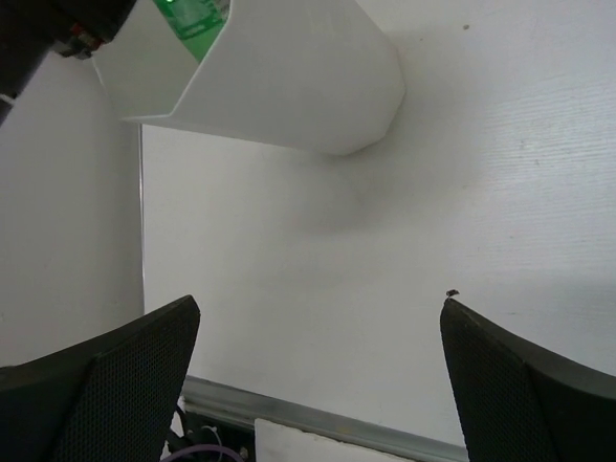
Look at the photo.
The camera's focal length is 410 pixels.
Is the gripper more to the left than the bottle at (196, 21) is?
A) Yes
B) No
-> B
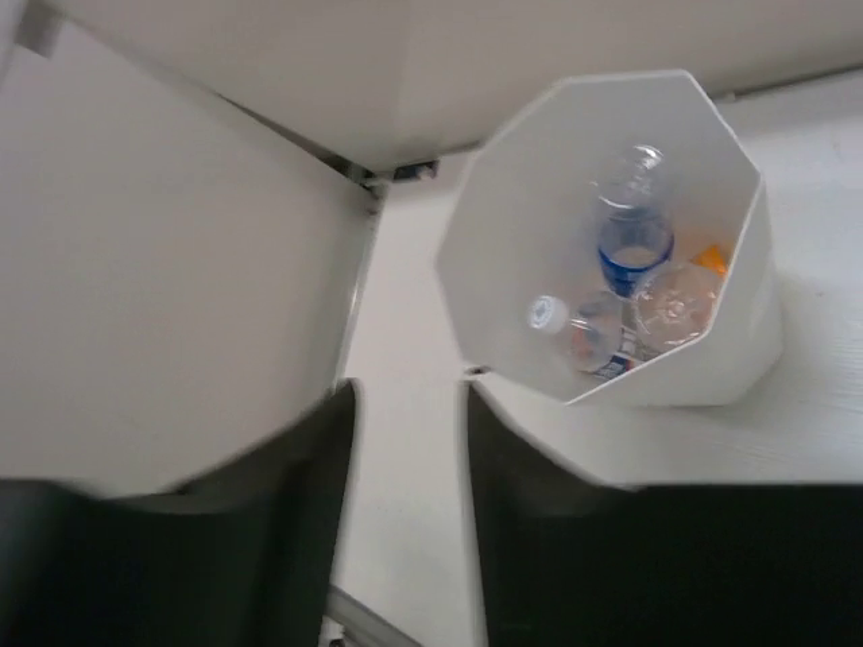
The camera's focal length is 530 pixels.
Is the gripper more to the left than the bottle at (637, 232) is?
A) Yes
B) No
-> A
